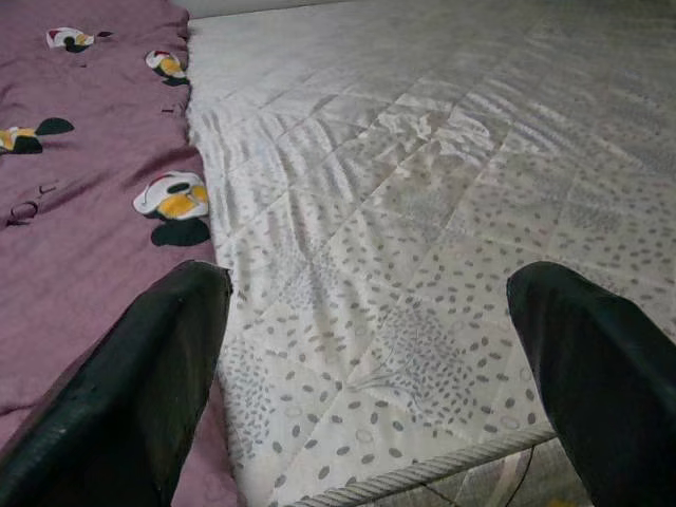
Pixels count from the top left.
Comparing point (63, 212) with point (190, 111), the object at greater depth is point (190, 111).
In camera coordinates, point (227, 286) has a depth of 0.102 metres.
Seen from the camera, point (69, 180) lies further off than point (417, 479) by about 0.239 metres.
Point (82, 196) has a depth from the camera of 0.473 metres.
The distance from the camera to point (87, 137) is 0.595 metres.
